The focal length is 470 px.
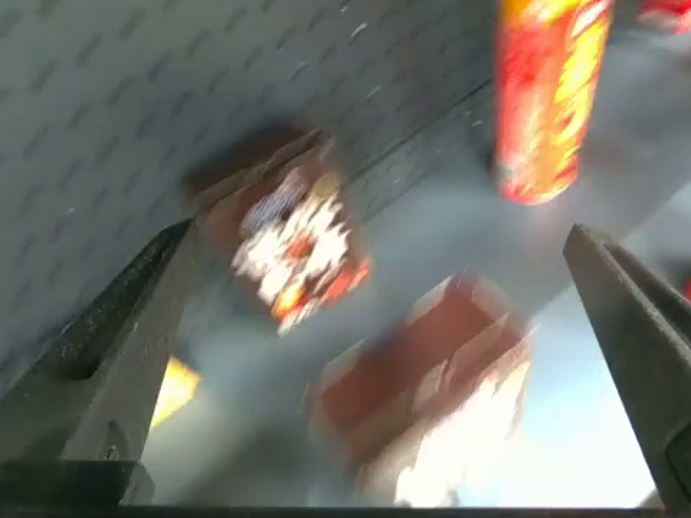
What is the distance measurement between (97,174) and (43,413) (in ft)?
0.788

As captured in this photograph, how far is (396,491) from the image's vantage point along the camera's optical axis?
21.4 cm

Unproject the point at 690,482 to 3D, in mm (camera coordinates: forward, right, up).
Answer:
(78, 58, -38)

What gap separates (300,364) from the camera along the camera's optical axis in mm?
372

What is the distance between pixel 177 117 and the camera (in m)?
0.285

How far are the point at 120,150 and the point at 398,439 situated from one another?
0.224 metres

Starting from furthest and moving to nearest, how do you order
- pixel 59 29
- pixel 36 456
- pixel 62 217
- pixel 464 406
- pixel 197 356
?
pixel 197 356 > pixel 62 217 > pixel 59 29 > pixel 464 406 > pixel 36 456

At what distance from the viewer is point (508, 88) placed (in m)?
0.335

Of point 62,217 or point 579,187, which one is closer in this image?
point 62,217

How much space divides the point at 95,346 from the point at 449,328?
0.141 m

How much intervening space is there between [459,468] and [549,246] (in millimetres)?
202

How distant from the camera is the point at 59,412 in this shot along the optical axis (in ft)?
0.229

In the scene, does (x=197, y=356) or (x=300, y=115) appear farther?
(x=197, y=356)

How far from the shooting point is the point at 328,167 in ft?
0.999

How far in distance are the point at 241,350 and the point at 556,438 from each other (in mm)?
243

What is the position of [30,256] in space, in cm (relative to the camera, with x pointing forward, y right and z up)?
(27.9, -18.7, 0.1)

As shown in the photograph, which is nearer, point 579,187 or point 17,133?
point 17,133

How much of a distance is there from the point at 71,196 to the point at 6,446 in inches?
9.64

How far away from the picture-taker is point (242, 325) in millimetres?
403

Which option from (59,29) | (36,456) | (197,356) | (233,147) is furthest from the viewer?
(197,356)

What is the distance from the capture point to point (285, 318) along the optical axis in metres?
0.379

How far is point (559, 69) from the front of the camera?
30.6 centimetres

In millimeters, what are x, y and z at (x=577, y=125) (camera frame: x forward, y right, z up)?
(348, 172, 99)
